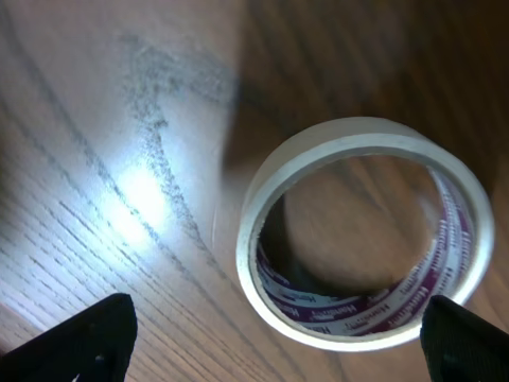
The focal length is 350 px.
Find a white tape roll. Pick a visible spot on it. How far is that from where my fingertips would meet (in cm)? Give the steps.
Where the fingertips would meet: at (272, 313), depth ≈ 9.5 cm
White tape roll: at (369, 323), depth ≈ 14.1 cm
Forward = object depth − fingertip depth = 14.1 − 9.5 = 4.6 cm
Right of the fingertips ≈ 3.9 cm
Down from the fingertips ≈ 2.0 cm
Distance = √(forward² + right² + down²) = √(4.6² + 3.9² + 2.0²) = 6.4 cm
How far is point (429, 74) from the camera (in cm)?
11.8
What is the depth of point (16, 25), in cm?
11.1
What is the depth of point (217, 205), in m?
0.138
